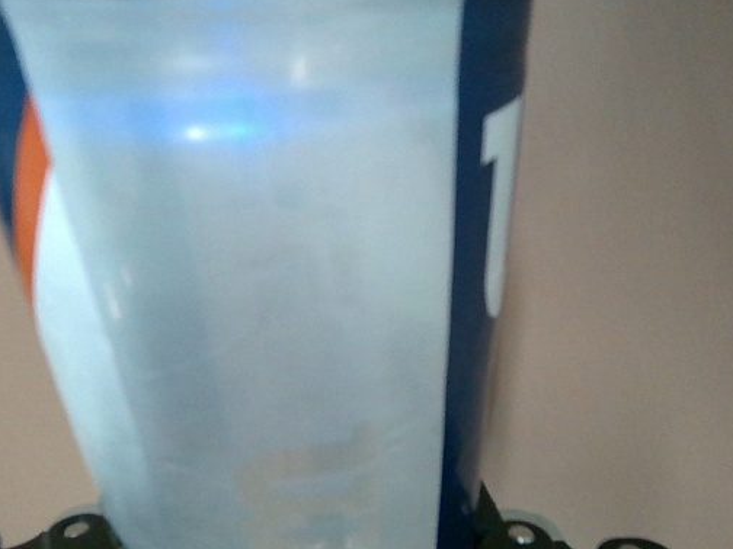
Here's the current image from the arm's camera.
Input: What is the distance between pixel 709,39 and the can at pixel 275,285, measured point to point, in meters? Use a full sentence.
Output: Pixel 709,39 and the can at pixel 275,285 sit about 0.209 meters from each other.
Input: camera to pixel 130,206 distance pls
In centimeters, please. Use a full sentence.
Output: The range from the camera to pixel 130,206 is 10.9 centimeters.
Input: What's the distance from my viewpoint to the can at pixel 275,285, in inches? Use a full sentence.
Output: The can at pixel 275,285 lies at roughly 4.3 inches from the camera.
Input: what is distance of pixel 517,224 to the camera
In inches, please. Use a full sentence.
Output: The z-distance from the camera to pixel 517,224 is 9.2 inches.
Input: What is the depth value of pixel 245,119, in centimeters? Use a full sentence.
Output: Seen from the camera, pixel 245,119 lies at a depth of 10.9 centimeters.
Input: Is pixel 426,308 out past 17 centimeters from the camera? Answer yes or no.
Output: No.
